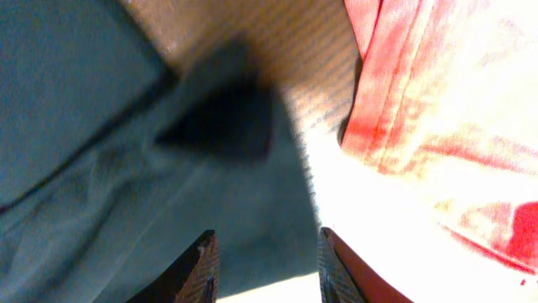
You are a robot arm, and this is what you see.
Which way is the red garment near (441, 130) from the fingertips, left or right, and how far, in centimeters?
7.3 cm to the right

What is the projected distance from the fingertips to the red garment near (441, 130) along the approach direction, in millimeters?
35 mm

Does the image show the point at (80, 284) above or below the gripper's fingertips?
below

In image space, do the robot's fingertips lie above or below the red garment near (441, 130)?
below

